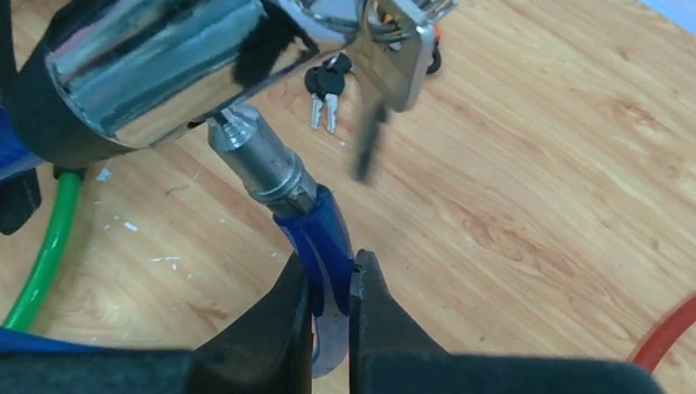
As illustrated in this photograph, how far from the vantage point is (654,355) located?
321 mm

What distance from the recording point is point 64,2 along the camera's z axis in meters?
0.390

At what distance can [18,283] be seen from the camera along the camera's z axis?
28.6 cm

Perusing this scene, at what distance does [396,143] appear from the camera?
0.375 m

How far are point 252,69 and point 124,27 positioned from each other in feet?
0.062

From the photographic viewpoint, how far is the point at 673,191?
0.395 m

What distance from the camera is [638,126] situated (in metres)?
0.423

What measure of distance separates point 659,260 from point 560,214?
0.077 metres

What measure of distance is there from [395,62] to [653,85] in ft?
1.533

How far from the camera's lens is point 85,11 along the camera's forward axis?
0.252 ft

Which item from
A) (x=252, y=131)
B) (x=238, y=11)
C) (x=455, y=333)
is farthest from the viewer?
(x=455, y=333)

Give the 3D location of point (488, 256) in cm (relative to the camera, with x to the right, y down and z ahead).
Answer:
(9.4, 4.0, 34.1)

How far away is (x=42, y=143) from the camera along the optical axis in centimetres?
9.1

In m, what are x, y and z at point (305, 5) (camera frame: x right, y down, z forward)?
(-0.006, -0.026, 0.068)

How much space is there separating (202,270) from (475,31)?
30.9 centimetres

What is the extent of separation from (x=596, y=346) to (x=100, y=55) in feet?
1.101

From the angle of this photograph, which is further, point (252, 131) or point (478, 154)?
point (478, 154)

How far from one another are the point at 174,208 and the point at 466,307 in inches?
7.64

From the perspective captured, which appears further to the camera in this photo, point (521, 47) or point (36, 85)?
point (521, 47)

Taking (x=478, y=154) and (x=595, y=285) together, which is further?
(x=478, y=154)

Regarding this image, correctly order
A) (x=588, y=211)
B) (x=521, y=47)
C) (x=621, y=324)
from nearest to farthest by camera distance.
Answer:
(x=621, y=324) < (x=588, y=211) < (x=521, y=47)

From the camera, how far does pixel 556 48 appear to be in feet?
1.490

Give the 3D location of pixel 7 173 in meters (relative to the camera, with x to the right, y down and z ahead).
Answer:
(-0.069, -0.005, 0.105)
